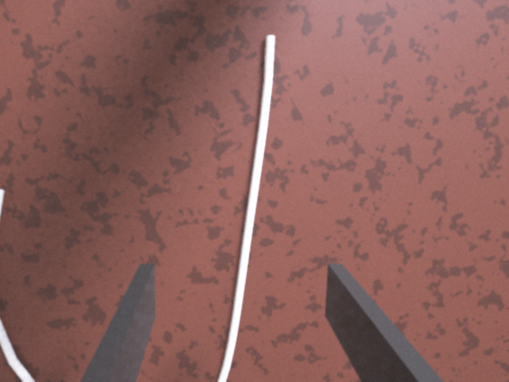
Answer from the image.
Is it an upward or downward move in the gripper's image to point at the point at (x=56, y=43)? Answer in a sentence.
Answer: Go up to aim at the point at (x=56, y=43).
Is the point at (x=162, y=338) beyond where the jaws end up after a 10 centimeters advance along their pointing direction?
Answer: no
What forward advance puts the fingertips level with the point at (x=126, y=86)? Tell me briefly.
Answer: 7.4 centimeters forward.
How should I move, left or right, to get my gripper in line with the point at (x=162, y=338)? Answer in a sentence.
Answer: I'd say left.
